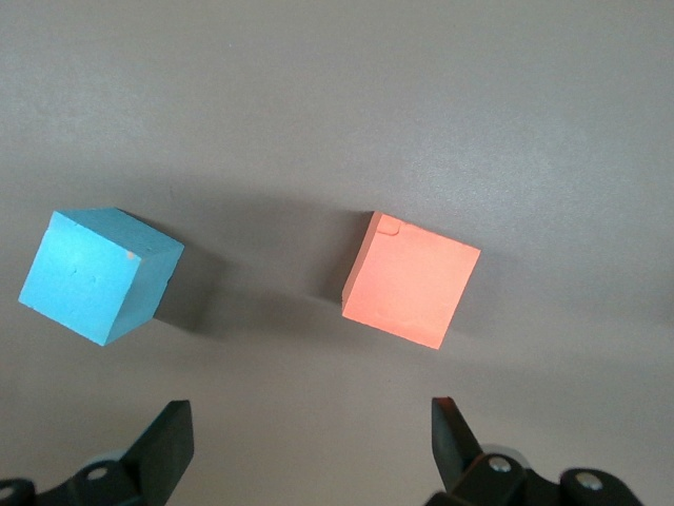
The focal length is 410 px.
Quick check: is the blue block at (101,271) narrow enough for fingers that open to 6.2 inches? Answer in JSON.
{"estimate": true}

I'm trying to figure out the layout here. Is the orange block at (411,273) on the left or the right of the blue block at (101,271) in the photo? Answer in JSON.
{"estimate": "right"}

